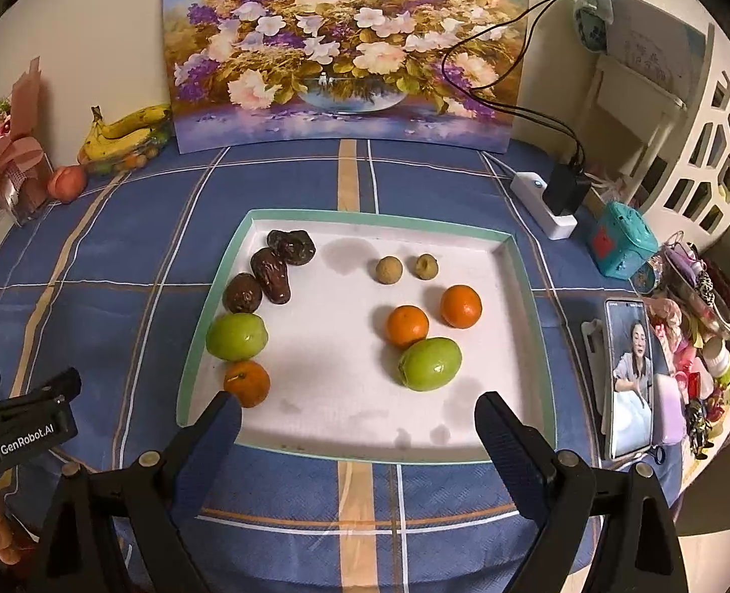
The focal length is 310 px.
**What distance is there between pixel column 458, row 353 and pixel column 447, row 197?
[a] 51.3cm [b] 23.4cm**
[b] 23.4cm

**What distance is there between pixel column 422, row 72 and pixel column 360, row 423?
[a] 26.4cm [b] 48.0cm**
[b] 48.0cm

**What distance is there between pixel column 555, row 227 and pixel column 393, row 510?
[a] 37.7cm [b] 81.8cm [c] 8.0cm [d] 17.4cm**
[a] 37.7cm

